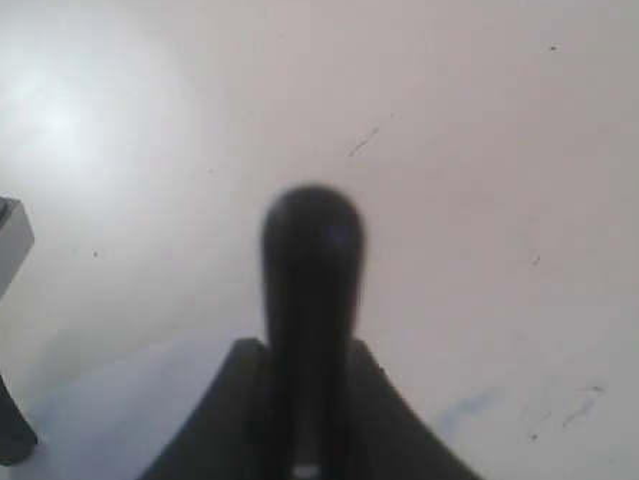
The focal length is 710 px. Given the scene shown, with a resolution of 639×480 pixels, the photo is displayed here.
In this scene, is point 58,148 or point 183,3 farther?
point 183,3

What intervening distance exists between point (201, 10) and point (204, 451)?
65.4cm

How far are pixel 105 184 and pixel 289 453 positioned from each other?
0.484 meters

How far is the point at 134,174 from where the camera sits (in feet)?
1.808

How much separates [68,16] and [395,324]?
0.607 meters

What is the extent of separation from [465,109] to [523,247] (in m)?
0.119

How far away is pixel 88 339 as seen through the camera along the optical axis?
45.5cm

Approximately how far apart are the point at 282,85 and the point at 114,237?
17.6 centimetres

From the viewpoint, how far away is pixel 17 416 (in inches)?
15.73

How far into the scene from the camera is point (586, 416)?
31.8 cm

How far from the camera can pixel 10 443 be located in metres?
0.397

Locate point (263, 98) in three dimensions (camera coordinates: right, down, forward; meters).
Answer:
(-0.044, -0.112, 0.551)

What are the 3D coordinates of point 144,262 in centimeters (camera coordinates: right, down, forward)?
(-12.0, 1.5, 48.1)

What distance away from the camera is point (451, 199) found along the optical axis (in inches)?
16.51

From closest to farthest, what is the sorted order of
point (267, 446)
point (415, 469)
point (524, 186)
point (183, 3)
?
point (415, 469) → point (267, 446) → point (524, 186) → point (183, 3)

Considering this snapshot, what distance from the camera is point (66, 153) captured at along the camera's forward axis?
0.608 m

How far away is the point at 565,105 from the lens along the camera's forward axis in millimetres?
433

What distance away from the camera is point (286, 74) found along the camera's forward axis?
0.561 meters

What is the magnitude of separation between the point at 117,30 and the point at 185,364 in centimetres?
44.6

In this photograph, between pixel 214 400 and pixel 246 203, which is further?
pixel 246 203

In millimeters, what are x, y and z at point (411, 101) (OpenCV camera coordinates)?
(63, -95, 485)

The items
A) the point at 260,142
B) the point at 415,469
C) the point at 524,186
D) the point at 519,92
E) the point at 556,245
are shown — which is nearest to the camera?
the point at 415,469

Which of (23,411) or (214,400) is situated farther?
(23,411)
